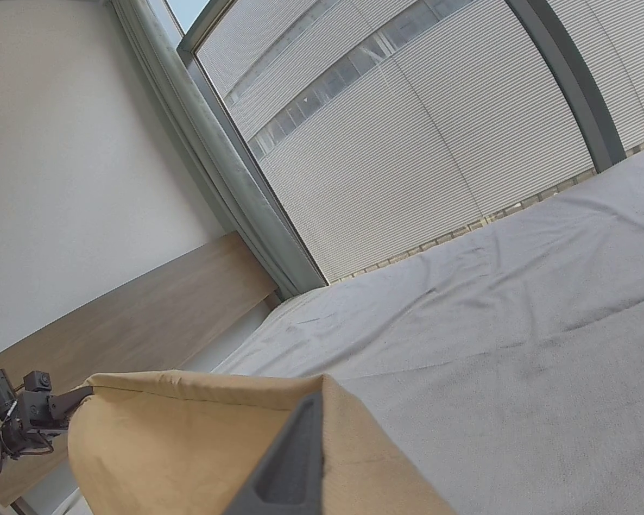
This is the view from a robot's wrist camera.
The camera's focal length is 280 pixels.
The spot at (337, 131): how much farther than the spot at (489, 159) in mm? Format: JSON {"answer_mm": 249}
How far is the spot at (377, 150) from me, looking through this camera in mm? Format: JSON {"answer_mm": 1168}
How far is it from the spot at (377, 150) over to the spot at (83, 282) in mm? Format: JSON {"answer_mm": 1340}
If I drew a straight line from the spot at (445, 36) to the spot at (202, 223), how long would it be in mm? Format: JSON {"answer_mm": 1446}
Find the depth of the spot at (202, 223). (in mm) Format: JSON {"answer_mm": 1444}
